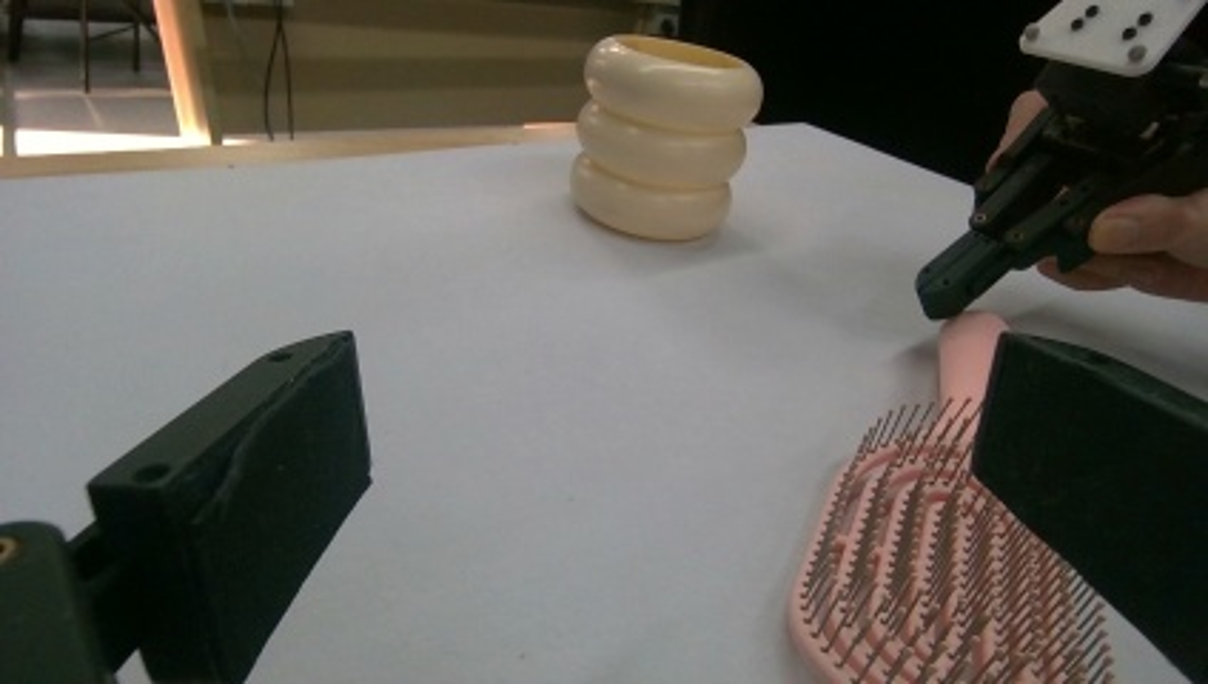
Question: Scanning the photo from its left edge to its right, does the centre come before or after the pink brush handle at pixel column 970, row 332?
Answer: before

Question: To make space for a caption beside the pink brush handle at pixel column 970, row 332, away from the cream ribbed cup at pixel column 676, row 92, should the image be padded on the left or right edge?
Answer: right

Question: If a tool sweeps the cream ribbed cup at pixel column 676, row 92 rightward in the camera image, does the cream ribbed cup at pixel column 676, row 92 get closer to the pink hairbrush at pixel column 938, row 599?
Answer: yes

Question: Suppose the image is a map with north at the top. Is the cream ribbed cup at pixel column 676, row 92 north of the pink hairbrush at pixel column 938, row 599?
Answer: yes

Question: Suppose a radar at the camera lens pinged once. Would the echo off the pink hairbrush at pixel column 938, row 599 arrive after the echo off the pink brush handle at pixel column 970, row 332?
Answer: no

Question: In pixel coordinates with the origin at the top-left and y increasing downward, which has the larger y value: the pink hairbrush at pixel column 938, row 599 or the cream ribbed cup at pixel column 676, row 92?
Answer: the pink hairbrush

